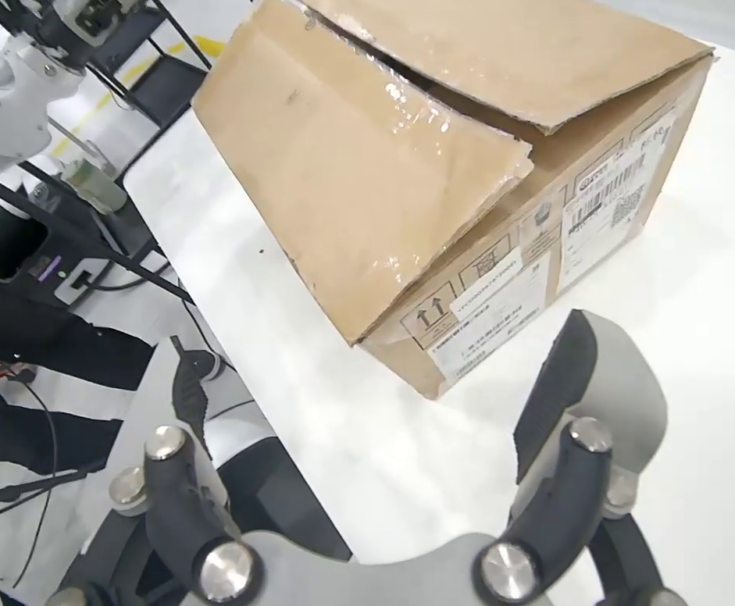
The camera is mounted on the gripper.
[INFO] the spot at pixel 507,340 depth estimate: 31.6 centimetres.
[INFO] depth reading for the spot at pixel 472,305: 23.3 centimetres.
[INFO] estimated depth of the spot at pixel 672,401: 25.7 centimetres.
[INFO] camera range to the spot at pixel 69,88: 43.0 centimetres.
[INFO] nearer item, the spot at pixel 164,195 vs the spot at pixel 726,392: The spot at pixel 726,392.
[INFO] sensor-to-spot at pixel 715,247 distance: 28.1 centimetres.
